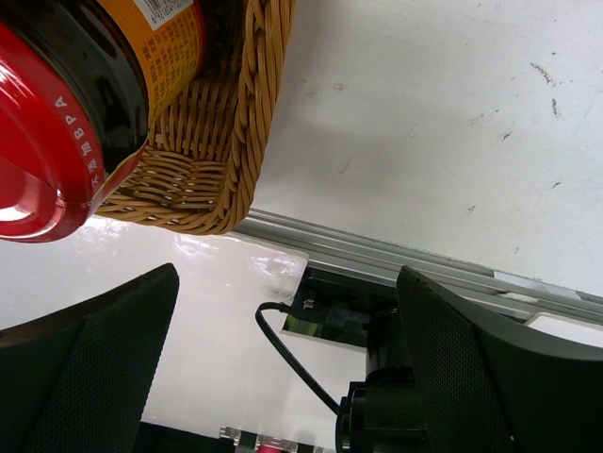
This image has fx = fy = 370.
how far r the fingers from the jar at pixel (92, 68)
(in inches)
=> 3.7 inches.
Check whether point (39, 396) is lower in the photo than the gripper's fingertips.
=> Yes.
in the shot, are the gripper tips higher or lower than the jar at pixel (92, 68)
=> Lower.
